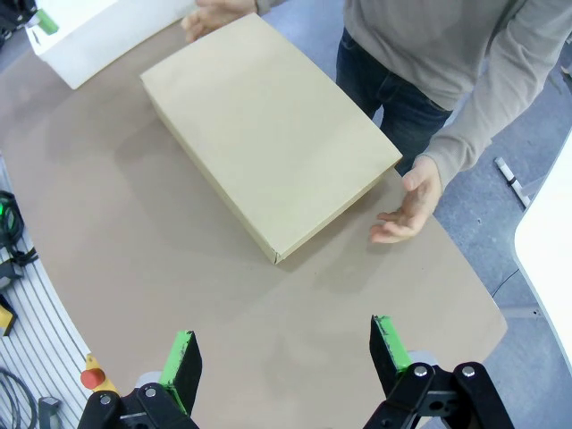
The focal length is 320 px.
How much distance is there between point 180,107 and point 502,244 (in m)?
1.713

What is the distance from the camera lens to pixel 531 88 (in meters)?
0.356

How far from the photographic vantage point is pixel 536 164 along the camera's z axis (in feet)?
5.282

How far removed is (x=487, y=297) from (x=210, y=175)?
511 millimetres

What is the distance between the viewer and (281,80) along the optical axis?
425mm

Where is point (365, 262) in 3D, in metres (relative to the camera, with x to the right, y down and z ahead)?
(0.126, 0.061, 0.500)

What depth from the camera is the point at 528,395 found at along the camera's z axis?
4.149 feet

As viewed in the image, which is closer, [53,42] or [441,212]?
[53,42]

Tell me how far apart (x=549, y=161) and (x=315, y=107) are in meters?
2.110

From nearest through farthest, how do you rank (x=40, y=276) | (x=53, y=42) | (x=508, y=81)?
(x=508, y=81) < (x=53, y=42) < (x=40, y=276)

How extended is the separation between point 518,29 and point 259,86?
39.9 cm

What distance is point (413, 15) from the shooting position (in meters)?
0.444

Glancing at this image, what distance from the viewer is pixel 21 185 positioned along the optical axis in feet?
1.621

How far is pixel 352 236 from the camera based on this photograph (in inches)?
19.98

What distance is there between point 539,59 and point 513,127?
5.808ft

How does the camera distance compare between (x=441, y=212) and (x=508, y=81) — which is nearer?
(x=508, y=81)

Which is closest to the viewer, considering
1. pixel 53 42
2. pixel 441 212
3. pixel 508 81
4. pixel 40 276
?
pixel 508 81

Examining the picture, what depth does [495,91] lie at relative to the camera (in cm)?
37.9

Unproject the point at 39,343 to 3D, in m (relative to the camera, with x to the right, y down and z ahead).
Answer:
(-0.560, 0.275, 0.555)

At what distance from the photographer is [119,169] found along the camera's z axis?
1.678 ft

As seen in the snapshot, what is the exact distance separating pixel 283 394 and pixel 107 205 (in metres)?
0.420

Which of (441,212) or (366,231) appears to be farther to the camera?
(441,212)

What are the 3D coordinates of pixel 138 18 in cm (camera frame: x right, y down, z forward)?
(-29.1, -40.8, 51.0)
